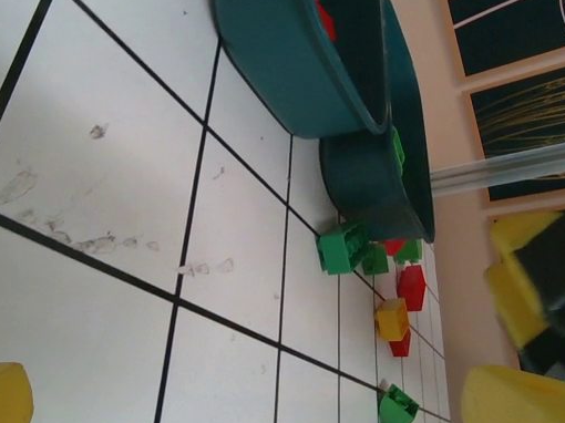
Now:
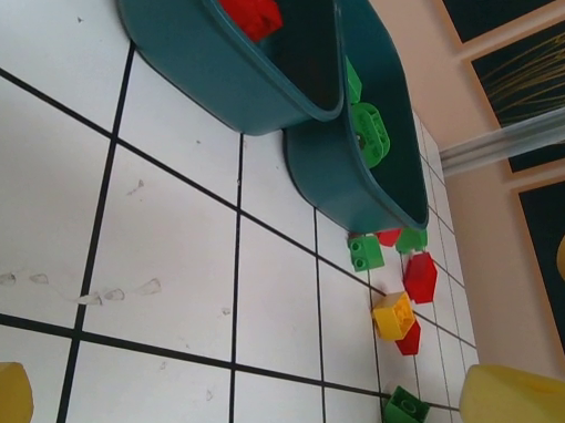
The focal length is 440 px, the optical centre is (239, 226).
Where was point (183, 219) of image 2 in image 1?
[250, 208]
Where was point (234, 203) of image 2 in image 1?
[284, 198]
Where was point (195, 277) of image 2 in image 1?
[256, 261]
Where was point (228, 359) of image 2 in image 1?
[276, 339]
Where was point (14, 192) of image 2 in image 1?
[137, 164]
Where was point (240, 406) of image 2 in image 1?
[283, 383]
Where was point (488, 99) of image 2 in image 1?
[478, 130]
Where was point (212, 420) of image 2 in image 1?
[264, 391]
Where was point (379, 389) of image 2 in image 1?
[376, 384]
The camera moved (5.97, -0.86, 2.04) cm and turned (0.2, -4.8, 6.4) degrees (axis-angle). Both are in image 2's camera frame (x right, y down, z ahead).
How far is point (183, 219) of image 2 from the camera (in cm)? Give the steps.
Same point in image 1: (250, 208)
Lens distortion: small
With the camera's turn undone = (250, 208) rotated by (-0.2, 4.8, -6.4) degrees = (285, 206)
Disparity in x = 285 − 183 = 102 px
Pixels from centre = 285 − 239 = 46 px
Depth = (focal length × move right − pixels from centre × move ahead) / disparity = (440 × 5.97 − 46 × 2.04) / 102 = (2626.8 − 93.84) / 102 = 2532.96 / 102 = 24.8 cm
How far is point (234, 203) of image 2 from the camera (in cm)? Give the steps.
Same point in image 1: (284, 198)
Lens distortion: small
With the camera's turn undone = (284, 198) rotated by (-0.2, 4.8, -6.4) degrees = (318, 192)
Disparity in x = 318 − 234 = 84 px
Pixels from centre = 318 − 239 = 79 px
Depth = (focal length × move right − pixels from centre × move ahead) / disparity = (440 × 5.97 − 79 × 2.04) / 84 = (2626.8 − 161.16) / 84 = 2465.64 / 84 = 29.4 cm
